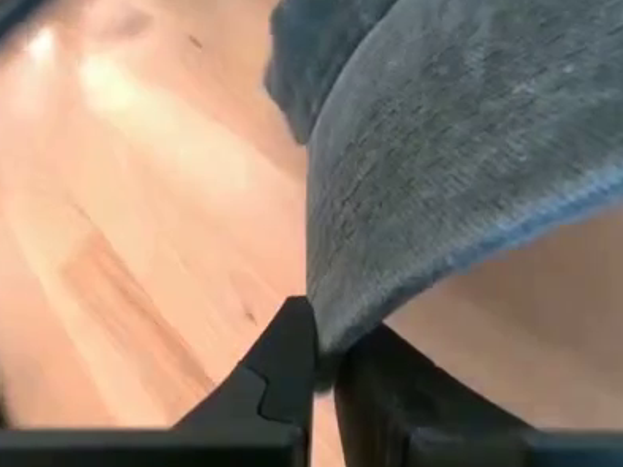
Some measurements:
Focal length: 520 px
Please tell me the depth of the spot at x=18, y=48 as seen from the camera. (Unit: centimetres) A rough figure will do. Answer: I'd estimate 50 cm.
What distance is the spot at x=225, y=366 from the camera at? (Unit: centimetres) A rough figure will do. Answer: It's 22 cm away.
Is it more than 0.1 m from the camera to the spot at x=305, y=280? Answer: Yep
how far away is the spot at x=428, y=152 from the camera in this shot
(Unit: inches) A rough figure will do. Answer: Around 3 in.
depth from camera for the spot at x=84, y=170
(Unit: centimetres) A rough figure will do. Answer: Maybe 34 cm.
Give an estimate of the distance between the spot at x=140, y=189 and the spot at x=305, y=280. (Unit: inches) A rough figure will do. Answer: approx 5 in
